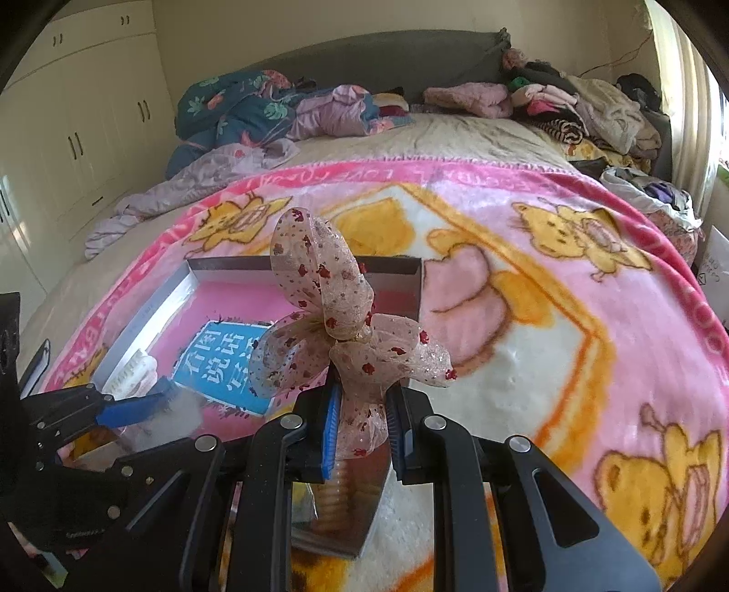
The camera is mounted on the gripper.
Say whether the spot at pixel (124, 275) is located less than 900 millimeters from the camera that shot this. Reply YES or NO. YES
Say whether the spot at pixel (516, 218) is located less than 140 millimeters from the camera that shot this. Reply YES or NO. NO
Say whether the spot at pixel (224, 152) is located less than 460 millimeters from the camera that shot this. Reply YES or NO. NO
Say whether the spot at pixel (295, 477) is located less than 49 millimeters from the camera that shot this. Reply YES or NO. NO
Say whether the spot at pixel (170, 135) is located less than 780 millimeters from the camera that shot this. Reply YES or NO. NO
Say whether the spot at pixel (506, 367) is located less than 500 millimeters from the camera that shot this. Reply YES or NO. YES
